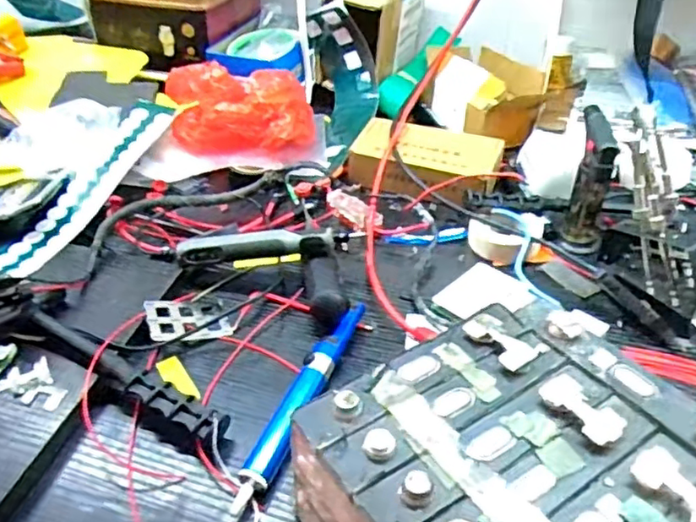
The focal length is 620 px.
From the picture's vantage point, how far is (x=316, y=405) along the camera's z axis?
31.6 centimetres

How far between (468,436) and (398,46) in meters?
0.594

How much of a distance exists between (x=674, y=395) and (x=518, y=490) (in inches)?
4.23

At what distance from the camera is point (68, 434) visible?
0.408m

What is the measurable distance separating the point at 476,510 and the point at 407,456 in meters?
0.040

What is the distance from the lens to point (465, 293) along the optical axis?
0.516 metres

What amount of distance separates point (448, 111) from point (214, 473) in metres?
0.539

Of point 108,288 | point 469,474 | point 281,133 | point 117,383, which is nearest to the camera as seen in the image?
point 469,474

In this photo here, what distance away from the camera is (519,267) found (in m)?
0.536

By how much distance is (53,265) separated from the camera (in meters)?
0.542

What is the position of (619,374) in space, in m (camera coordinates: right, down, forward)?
(0.146, 0.061, 0.335)

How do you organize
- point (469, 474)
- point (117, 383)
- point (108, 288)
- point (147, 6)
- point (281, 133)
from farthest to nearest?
1. point (147, 6)
2. point (281, 133)
3. point (108, 288)
4. point (117, 383)
5. point (469, 474)

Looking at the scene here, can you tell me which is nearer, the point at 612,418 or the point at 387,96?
the point at 612,418

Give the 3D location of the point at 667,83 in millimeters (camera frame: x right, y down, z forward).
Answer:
(370, -206, 719)

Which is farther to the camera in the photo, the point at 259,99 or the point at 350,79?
the point at 350,79

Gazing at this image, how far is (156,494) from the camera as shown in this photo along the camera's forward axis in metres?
0.386

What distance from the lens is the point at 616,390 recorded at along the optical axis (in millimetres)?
325

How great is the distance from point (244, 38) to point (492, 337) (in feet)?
1.946

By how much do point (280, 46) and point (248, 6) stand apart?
0.327 feet

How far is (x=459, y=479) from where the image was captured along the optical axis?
285 mm

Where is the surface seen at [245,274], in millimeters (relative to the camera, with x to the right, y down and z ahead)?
(-93, 13, 563)

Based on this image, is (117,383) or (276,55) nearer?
(117,383)

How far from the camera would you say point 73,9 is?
1.022 metres
